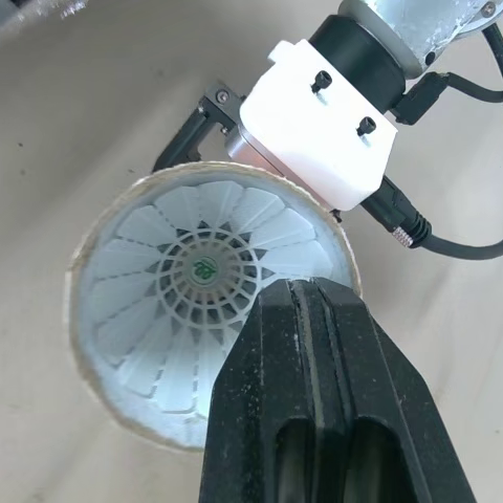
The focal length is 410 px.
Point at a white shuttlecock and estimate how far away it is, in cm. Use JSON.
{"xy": [169, 271], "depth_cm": 12.7}
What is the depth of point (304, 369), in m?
0.062
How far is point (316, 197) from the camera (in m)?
0.125
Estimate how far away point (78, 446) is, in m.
0.200
